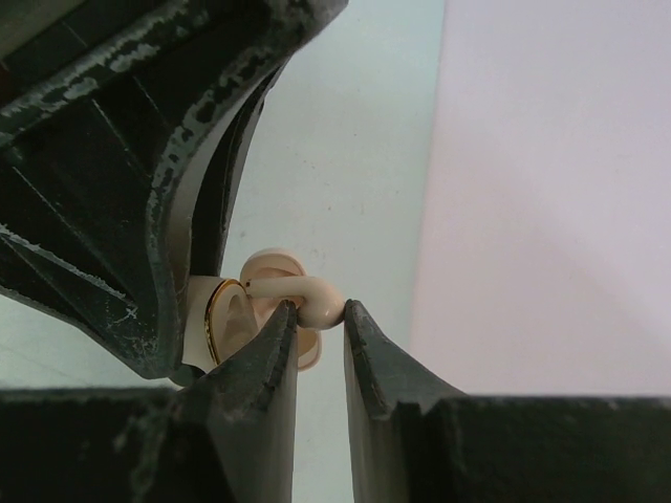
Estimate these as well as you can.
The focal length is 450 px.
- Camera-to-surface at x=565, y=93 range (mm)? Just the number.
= 606
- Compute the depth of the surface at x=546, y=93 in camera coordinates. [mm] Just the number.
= 619
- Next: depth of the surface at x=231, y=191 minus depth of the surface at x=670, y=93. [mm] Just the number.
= -419
